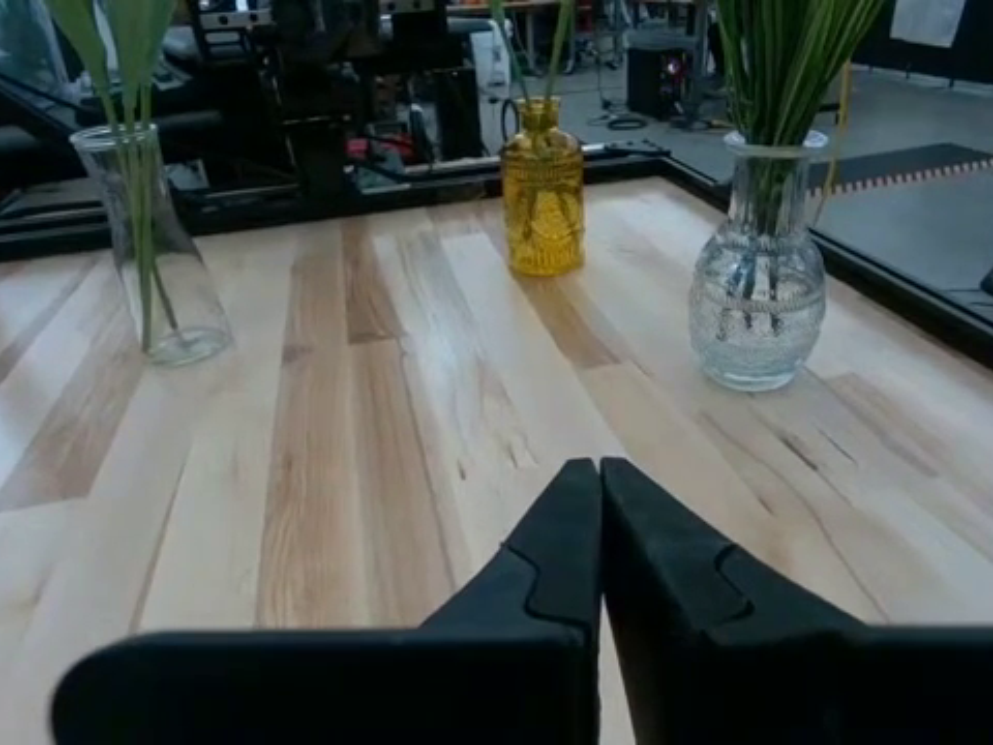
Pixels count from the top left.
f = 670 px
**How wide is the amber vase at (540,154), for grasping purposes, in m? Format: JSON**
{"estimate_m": 0.062}

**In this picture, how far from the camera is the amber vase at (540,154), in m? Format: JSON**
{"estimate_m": 0.507}

